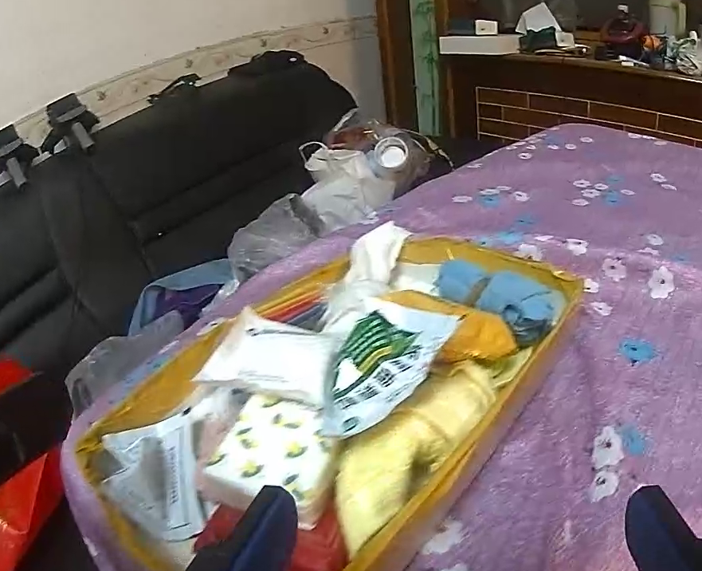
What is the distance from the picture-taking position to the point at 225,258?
1112 mm

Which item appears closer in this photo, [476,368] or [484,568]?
[484,568]

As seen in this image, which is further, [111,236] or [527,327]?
[111,236]

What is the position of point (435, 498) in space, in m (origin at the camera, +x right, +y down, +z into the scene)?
(0.031, 0.083, 0.176)

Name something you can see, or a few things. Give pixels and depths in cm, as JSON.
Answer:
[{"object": "yellow cloth", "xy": [413, 451], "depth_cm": 19.1}, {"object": "blue cloth", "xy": [505, 292], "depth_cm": 26.3}, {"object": "purple flowered tablecloth", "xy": [664, 332], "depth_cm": 28.9}]

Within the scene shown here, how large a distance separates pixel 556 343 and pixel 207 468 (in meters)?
0.197

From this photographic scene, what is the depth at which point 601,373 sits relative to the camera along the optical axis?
0.268 m

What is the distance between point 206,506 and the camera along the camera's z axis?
22.4 centimetres

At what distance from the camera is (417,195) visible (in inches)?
20.89

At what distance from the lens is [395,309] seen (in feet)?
0.765

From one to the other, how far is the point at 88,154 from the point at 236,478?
1.058 meters

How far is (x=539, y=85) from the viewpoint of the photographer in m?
1.210

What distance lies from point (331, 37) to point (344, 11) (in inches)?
4.89

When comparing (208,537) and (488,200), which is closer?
(208,537)

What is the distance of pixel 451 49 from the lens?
1324mm

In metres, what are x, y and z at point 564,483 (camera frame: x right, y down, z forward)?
(0.102, 0.096, 0.207)

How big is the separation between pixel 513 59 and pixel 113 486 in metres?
1.377

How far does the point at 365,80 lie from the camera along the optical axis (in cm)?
178.5
